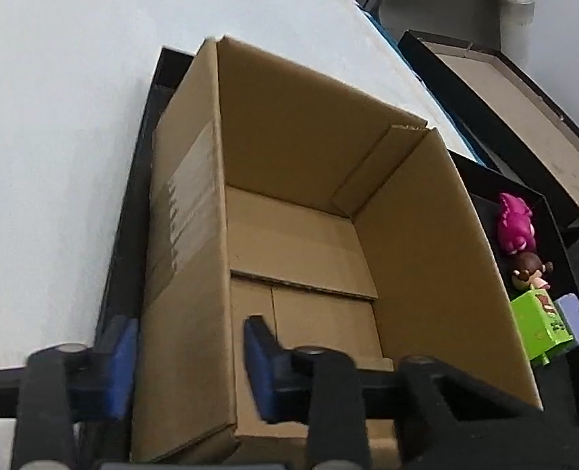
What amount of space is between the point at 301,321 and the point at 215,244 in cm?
13.2

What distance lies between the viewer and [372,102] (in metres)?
0.283

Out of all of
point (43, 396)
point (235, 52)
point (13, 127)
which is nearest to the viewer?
point (43, 396)

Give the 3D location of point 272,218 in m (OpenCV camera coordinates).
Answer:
(-0.010, -0.010, 0.311)

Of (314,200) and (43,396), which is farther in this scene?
(314,200)

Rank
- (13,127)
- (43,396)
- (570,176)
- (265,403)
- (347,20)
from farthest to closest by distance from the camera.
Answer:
1. (570,176)
2. (347,20)
3. (13,127)
4. (265,403)
5. (43,396)

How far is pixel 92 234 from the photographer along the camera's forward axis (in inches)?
10.12

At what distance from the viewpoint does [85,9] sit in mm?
369

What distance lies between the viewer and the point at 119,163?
0.966 ft

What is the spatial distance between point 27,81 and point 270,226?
0.629 ft

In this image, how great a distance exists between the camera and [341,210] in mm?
341

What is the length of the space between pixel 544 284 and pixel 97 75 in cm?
40.8

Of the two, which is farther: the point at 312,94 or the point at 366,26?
the point at 366,26

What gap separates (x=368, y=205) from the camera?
0.337 meters

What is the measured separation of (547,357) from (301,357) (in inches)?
12.97

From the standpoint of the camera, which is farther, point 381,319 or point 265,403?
point 381,319

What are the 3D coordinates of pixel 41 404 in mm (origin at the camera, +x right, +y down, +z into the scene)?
(-39, 29, 72)

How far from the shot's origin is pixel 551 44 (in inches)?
35.35

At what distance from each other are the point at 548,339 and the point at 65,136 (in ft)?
1.193

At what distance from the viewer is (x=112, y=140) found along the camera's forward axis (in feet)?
0.994

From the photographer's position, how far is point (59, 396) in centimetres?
7.6

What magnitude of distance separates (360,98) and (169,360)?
187 mm

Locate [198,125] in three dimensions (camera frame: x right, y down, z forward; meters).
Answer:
(-0.037, -0.046, 0.202)
